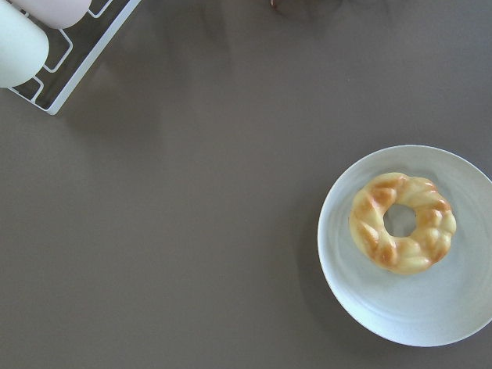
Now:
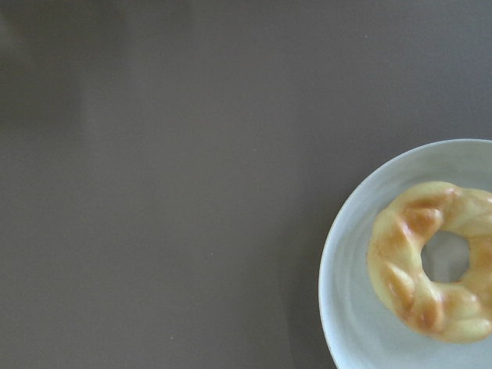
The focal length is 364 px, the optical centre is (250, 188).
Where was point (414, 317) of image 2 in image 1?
[378, 255]
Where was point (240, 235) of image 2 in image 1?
[265, 208]
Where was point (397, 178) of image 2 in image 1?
[368, 170]
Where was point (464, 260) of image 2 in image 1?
[413, 224]
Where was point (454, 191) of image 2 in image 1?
[403, 178]
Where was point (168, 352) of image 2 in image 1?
[218, 284]
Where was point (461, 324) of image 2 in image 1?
[408, 260]
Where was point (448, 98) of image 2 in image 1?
[402, 120]
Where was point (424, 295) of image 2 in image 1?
[384, 241]
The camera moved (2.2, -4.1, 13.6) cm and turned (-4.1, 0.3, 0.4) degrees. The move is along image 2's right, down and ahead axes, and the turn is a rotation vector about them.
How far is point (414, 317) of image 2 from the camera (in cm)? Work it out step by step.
Match in image 1: (378, 255)
Lens distortion: small
Without the rotation = (378, 255) rotated by (4.1, -0.3, -0.4) degrees = (375, 227)
Shift in y = 227 - 317 = -90 px
Pixels from centre = 227 - 188 = 39 px
Depth = (focal length * move down - pixels from centre * move ahead) / shift = (364 * (-4.1) - 39 * 13.6) / (-90) = (-1492.4 - 530.4) / (-90) = -2022.8 / (-90) = 22.5 cm
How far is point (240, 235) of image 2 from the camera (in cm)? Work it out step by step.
Match in image 1: (265, 208)
Lens distortion: small
Without the rotation = (265, 208) rotated by (4.1, -0.3, -0.4) degrees = (263, 182)
Shift in y = 182 - 235 = -53 px
Pixels from centre = 182 - 188 = -6 px
Depth = (focal length * move down - pixels from centre * move ahead) / shift = (364 * (-4.1) - (-6) * 13.6) / (-53) = (-1492.4 - (-81.6)) / (-53) = -1410.8 / (-53) = 26.6 cm
